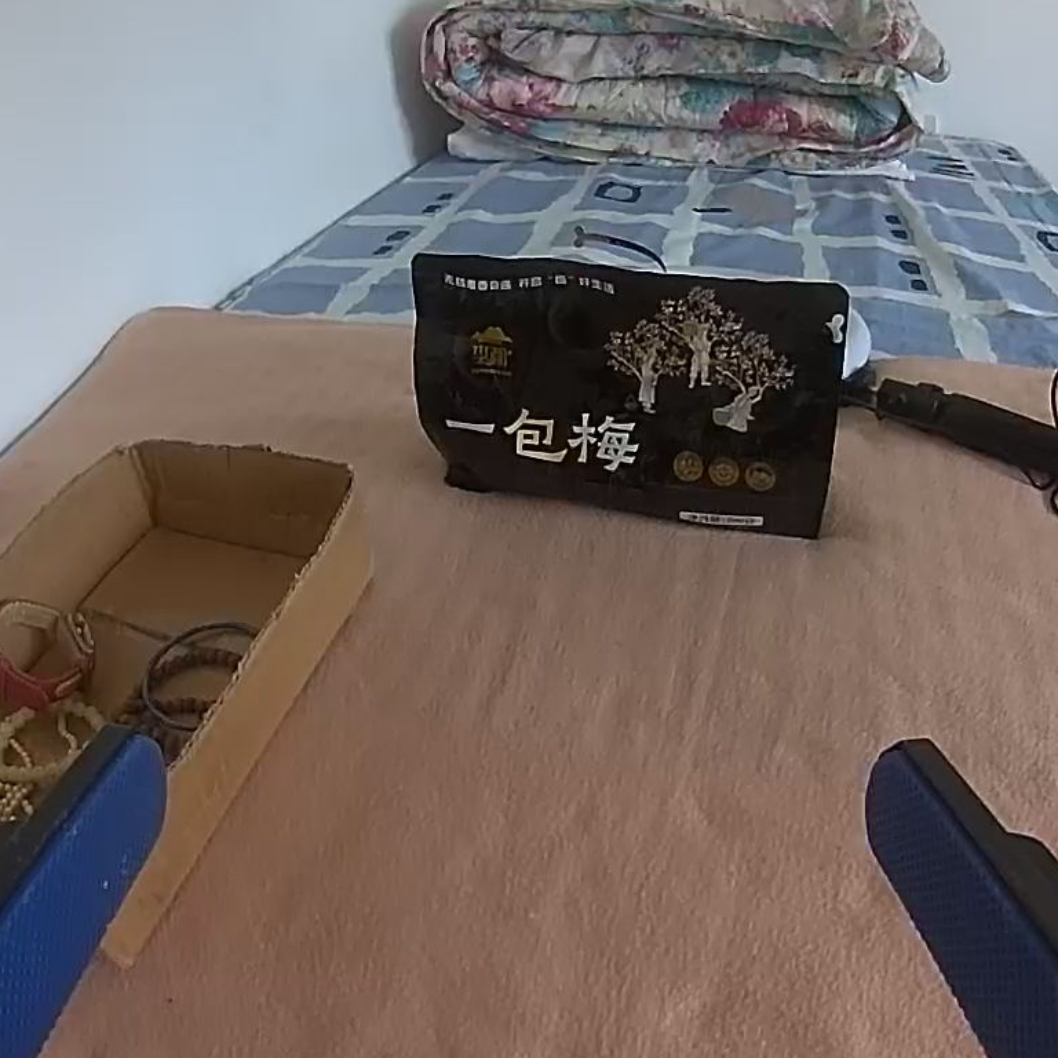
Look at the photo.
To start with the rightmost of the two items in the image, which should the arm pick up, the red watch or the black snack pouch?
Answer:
The black snack pouch.
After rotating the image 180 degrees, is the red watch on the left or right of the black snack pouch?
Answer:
Right.
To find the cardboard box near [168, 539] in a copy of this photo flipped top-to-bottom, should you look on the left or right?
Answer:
Left.
